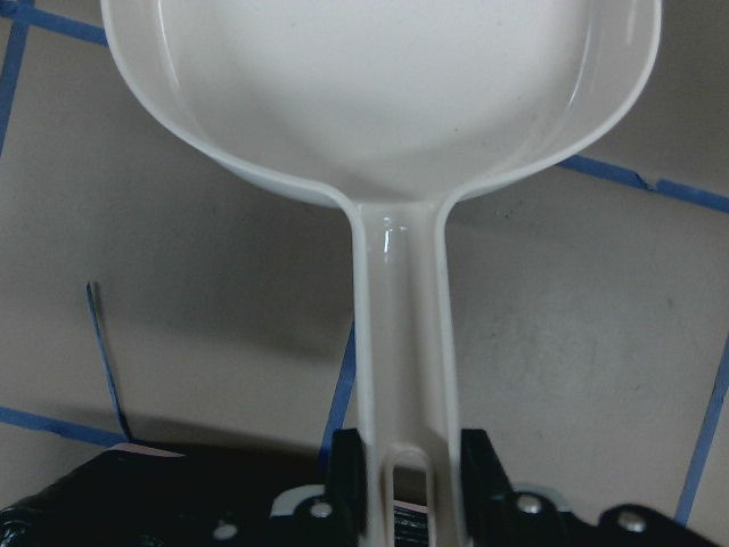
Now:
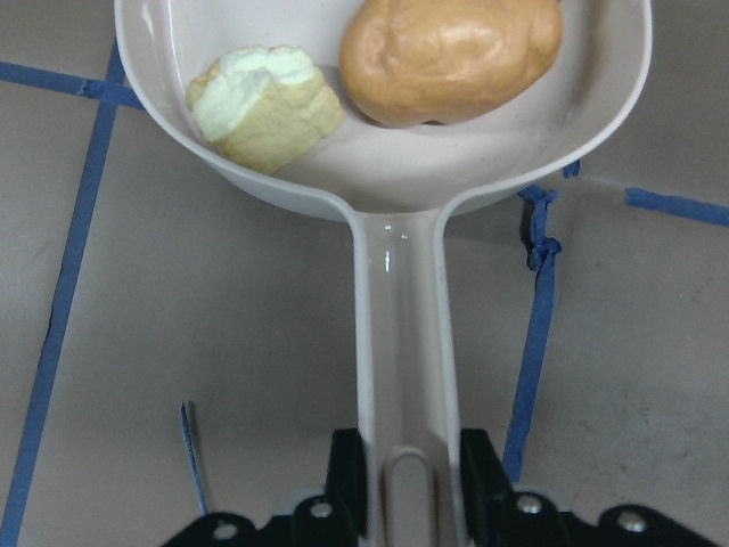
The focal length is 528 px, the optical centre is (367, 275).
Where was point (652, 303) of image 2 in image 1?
[471, 218]
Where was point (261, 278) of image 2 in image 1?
[155, 183]
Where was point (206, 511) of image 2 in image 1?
[108, 369]
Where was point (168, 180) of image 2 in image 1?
[75, 95]
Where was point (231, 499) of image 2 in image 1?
[129, 361]
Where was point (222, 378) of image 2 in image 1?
[122, 264]
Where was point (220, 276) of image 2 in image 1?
[120, 179]
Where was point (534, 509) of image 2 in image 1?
on the gripper
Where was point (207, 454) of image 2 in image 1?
[109, 324]
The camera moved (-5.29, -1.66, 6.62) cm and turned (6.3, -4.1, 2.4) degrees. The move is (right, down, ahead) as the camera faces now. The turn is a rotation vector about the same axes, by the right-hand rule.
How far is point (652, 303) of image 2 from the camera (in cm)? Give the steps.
In image 1: (471, 218)
Lens distortion: small
Corrected for the turn = (471, 218) rotated by (-6.3, 4.1, -2.4) degrees = (509, 271)
Disparity in x = 509 - 652 = -143 px
Pixels from centre = 509 - 367 = 142 px
Depth = (focal length × move right - pixels from centre × move ahead) / disparity = (528 × (-5.29) - 142 × 6.62) / (-143) = (-2793.12 - 940.04) / (-143) = -3733.16 / (-143) = 26.1 cm
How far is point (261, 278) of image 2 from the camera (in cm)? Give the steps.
In image 1: (155, 183)
Lens distortion: small
Corrected for the turn = (155, 183) rotated by (-6.3, 4.1, -2.4) degrees = (198, 251)
Disparity in x = 198 - 261 = -63 px
Pixels from centre = 198 - 367 = -169 px
Depth = (focal length × move right - pixels from centre × move ahead) / disparity = (528 × (-5.29) - (-169) × 6.62) / (-63) = (-2793.12 - (-1118.78)) / (-63) = -1674.34 / (-63) = 26.6 cm
